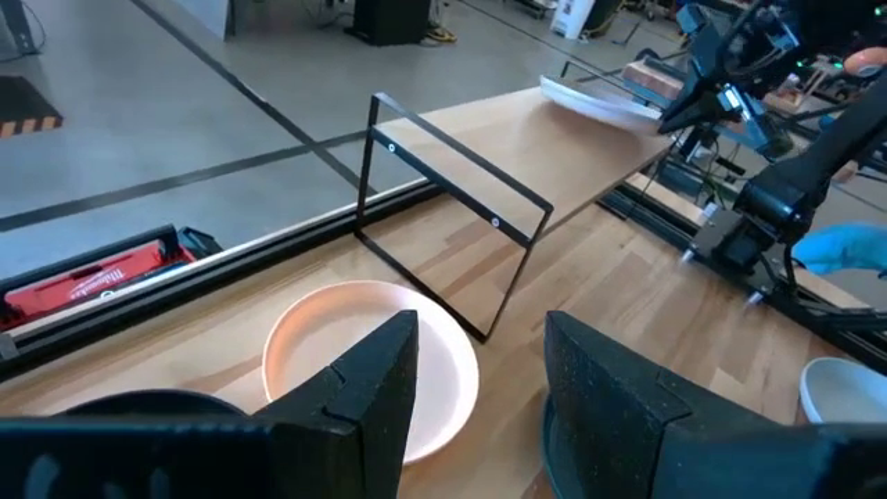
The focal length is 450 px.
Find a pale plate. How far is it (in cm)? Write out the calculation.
Pixel: (596, 103)
Endpoints: (541, 85), (659, 124)
Span in the image = √((659 - 541)² + (124 - 85)²) = 124 px
Real span ≈ 15.8 cm
Depth = focal length × real span / span in the image = 450 × 15.8 / 124 = 57.3 cm
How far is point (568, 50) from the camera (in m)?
4.730
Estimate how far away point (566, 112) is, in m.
0.609
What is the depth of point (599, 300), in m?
0.565
